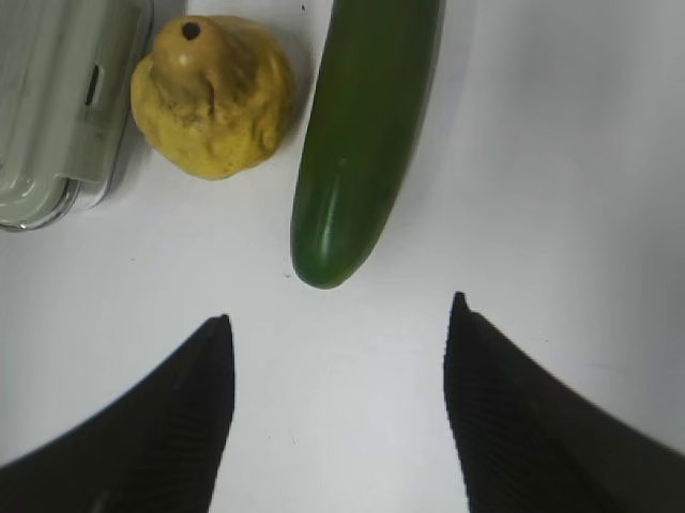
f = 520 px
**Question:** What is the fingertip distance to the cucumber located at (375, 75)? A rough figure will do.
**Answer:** 13 centimetres

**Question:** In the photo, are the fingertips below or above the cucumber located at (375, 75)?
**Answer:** below

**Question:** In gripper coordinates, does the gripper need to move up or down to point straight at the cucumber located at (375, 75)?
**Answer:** up

